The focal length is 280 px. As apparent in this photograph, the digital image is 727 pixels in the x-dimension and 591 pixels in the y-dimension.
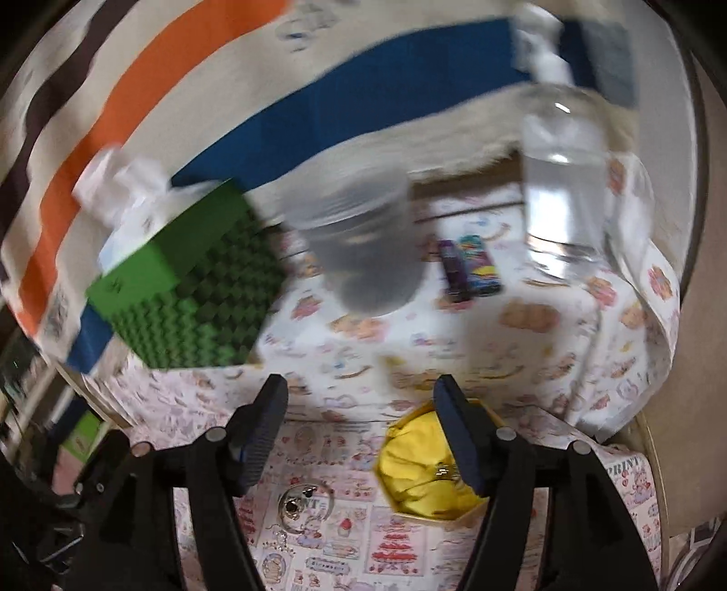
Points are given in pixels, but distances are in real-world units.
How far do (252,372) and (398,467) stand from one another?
170 mm

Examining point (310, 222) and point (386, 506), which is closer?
point (310, 222)

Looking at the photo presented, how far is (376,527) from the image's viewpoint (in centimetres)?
20.2

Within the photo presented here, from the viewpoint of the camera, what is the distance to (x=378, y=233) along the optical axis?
0.586 feet

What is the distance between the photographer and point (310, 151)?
0.222m

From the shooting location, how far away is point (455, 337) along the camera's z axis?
7.59 inches

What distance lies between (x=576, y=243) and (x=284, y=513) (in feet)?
1.276

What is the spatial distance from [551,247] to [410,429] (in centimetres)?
21.4

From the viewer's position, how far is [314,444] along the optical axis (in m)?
0.296

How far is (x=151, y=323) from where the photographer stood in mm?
205

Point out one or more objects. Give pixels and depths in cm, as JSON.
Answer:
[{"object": "bottle", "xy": [564, 181], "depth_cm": 15.1}, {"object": "printed tablecloth", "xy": [363, 546], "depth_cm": 18.8}, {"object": "gold-rimmed jewelry box", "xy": [432, 463], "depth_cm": 22.4}]

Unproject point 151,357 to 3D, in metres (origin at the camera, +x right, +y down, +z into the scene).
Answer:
(-0.241, 0.058, 0.249)

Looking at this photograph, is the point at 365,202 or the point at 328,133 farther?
the point at 328,133

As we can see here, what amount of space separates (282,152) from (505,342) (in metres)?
0.248

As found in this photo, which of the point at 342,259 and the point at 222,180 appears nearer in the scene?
the point at 342,259

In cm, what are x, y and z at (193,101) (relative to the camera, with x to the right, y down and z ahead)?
(-15.2, -18.6, 16.5)

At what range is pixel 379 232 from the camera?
178 millimetres

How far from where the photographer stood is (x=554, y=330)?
17.4 cm
